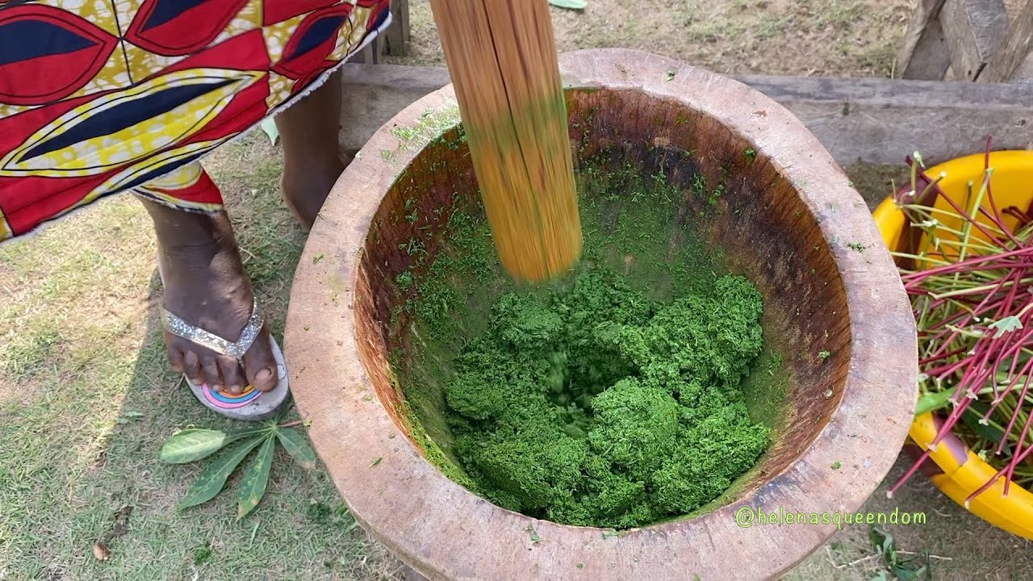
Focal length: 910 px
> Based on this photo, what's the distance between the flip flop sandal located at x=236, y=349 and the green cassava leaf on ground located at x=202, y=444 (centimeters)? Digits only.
9.0
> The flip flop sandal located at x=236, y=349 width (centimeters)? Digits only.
9.0
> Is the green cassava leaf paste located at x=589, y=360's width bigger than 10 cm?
yes
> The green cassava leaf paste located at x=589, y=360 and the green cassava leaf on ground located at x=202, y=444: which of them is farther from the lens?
green cassava leaf on ground
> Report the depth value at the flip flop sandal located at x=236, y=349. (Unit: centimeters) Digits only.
83.3
